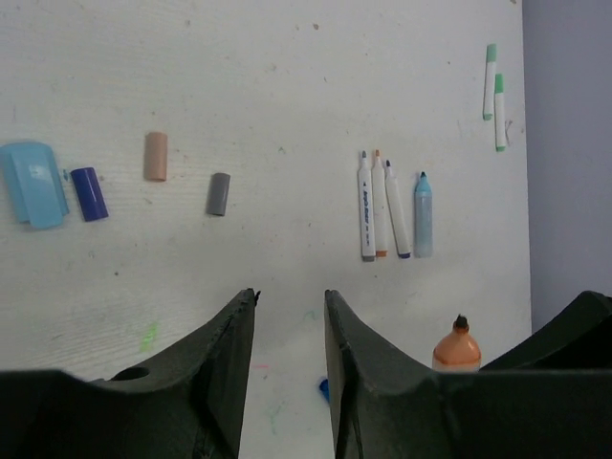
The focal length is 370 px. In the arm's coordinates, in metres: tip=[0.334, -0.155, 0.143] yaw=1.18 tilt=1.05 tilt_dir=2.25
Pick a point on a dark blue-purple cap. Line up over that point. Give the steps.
Dark blue-purple cap: pixel (90, 196)
Going straight down, the gripper lands at: (168, 271)
Error right in the image ~ -0.049 m
Error up in the image ~ 0.046 m
Image right, in the arm's axes = (cos(yaw), sin(yaw)) = (cos(1.18), sin(1.18)) = (0.381, 0.925)
Image up, in the arm's axes = (-sin(yaw), cos(yaw)) = (-0.925, 0.381)
Move = error right * image right + error up * image up = -0.049 * (0.381, 0.925) + 0.046 * (-0.925, 0.381) = (-0.061, -0.028) m
Target = tip + move = (0.334, -0.155) + (-0.061, -0.028) = (0.273, -0.183) m
Length of the move = sqrt((-0.061)**2 + (-0.028)**2) = 0.067 m
Lined up already (within 0.02 m)? 0.067 >= 0.02, so no
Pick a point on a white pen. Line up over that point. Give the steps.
White pen: pixel (368, 252)
Going straight down, the gripper lands at: (168, 271)
Error right in the image ~ 0.199 m
Error up in the image ~ 0.010 m
Image right, in the arm's axes = (cos(yaw), sin(yaw)) = (cos(1.18), sin(1.18)) = (0.381, 0.925)
Image up, in the arm's axes = (-sin(yaw), cos(yaw)) = (-0.925, 0.381)
Move = error right * image right + error up * image up = 0.199 * (0.381, 0.925) + 0.010 * (-0.925, 0.381) = (0.067, 0.188) m
Target = tip + move = (0.334, -0.155) + (0.067, 0.188) = (0.401, 0.033) m
Length of the move = sqrt(0.067**2 + 0.188**2) = 0.200 m
Lined up already (within 0.02 m)? 0.200 >= 0.02, so no
